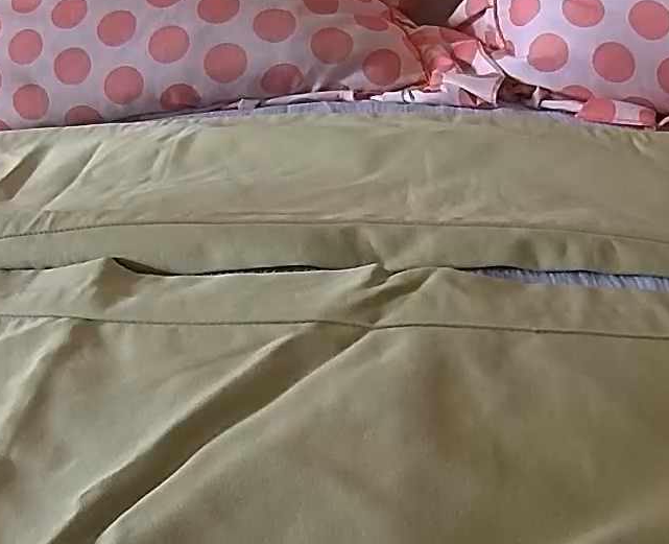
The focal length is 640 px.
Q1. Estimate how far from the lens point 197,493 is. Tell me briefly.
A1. Maybe 13.4 cm.

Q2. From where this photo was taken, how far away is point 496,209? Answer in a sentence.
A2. It's about 25.4 cm away.

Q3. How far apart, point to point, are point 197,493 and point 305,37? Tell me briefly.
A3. roughly 36.1 cm

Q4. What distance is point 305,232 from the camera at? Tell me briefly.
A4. Approximately 22.9 cm.

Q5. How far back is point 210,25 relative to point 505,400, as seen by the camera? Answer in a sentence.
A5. Point 210,25 sits 26.6 cm further back.

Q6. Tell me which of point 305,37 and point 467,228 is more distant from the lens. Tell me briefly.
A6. Point 305,37, by depth.

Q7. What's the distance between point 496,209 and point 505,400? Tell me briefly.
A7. Roughly 11.7 cm.

